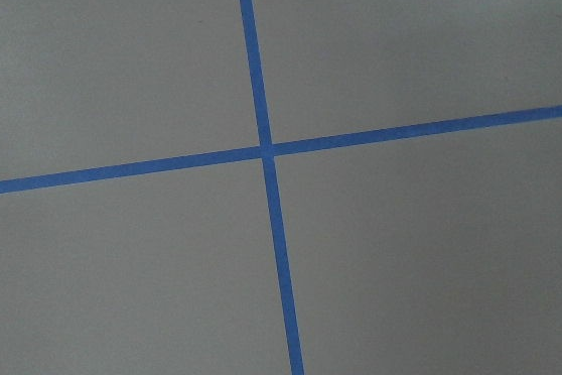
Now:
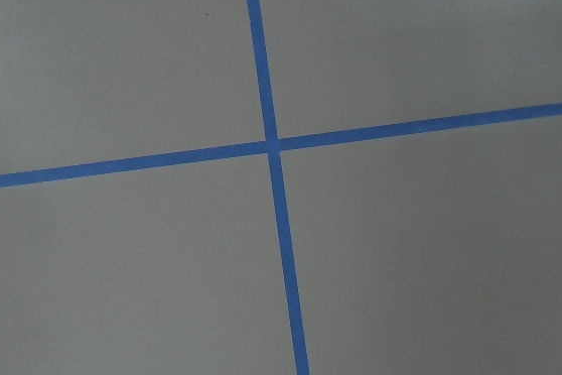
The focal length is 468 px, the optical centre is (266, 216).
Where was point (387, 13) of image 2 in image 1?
[379, 19]
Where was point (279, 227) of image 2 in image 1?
[273, 231]
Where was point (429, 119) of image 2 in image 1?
[421, 124]
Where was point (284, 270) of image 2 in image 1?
[279, 274]
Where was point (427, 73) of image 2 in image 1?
[419, 78]
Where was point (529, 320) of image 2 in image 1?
[522, 322]
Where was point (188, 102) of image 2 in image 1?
[183, 108]
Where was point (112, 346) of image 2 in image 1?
[108, 350]
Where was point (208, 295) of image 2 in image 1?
[204, 300]
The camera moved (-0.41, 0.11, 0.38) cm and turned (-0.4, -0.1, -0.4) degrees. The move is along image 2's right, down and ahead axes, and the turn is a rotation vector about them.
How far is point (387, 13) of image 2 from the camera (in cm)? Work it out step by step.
Same point in image 1: (379, 19)
Lens distortion: small
With the camera's turn undone = (379, 19) rotated by (0.4, 0.1, 0.4) degrees = (382, 16)
Shift in x = 382 − 387 = -5 px, too small to triangulate
Depth ≈ 38.4 cm
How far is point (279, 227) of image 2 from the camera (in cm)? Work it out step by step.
Same point in image 1: (273, 231)
Lens distortion: small
With the camera's turn undone = (273, 231) rotated by (0.4, 0.1, 0.4) degrees = (274, 228)
Shift in x = 274 − 279 = -5 px, too small to triangulate
Depth ≈ 37.8 cm
